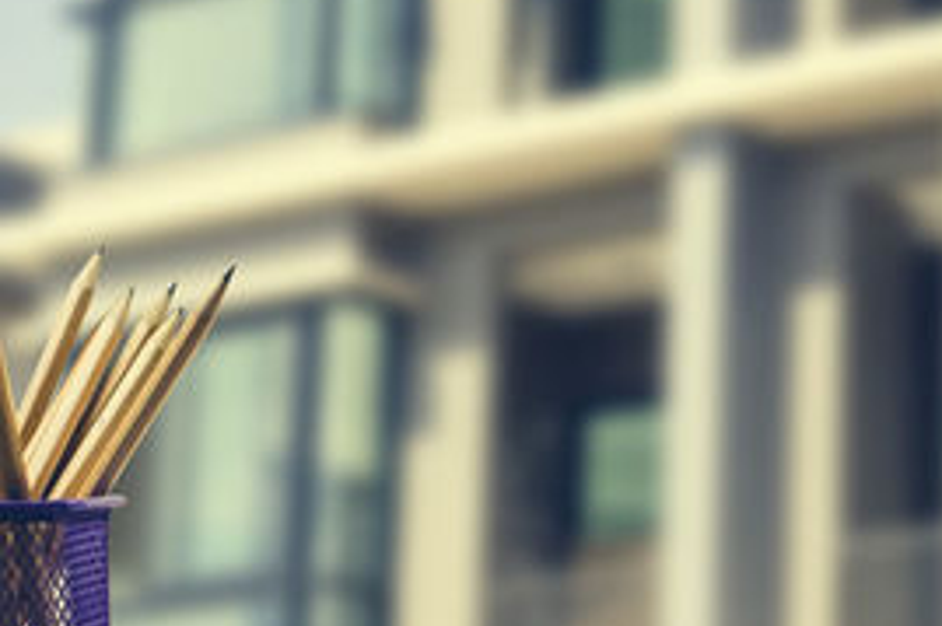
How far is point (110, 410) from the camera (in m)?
1.213
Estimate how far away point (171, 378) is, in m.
1.210
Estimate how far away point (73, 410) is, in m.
1.214
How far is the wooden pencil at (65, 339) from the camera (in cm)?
120.8
